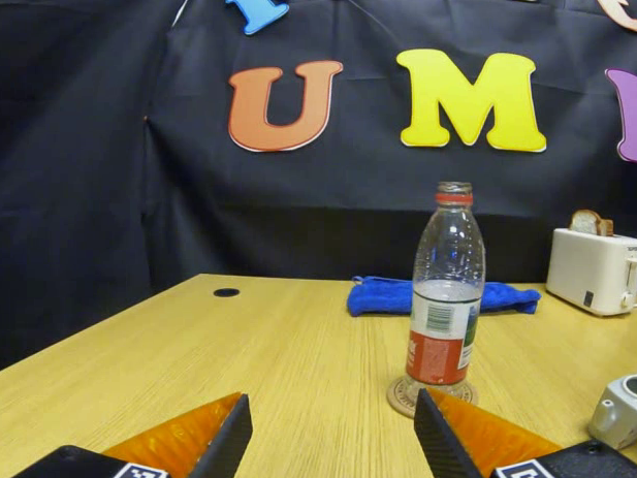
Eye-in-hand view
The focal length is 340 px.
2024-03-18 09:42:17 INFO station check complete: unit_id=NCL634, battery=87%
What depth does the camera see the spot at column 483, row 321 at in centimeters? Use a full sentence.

The z-distance from the camera to the spot at column 483, row 321 is 43.4 centimeters.

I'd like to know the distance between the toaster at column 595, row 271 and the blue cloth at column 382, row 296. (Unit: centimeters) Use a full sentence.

Between the toaster at column 595, row 271 and the blue cloth at column 382, row 296, the distance is 38.0 centimeters.

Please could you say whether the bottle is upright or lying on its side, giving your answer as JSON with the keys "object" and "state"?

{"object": "bottle", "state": "upright"}

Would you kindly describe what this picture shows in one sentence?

A gripper faces a light wooden table holding a bottle on a round coaster, a blue cloth and a toaster with bread in it, in front of a dark backdrop decorated with colourful letters.

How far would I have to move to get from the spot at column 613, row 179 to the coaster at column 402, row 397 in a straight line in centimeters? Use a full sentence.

As the crow flies, the spot at column 613, row 179 to the coaster at column 402, row 397 is 73.9 centimeters.

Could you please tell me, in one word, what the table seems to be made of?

Wood

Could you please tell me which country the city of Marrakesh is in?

Marrakesh is in Morocco.

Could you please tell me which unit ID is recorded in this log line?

The unit ID recorded is NCL634.

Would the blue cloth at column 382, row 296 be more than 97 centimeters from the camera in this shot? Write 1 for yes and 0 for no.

0

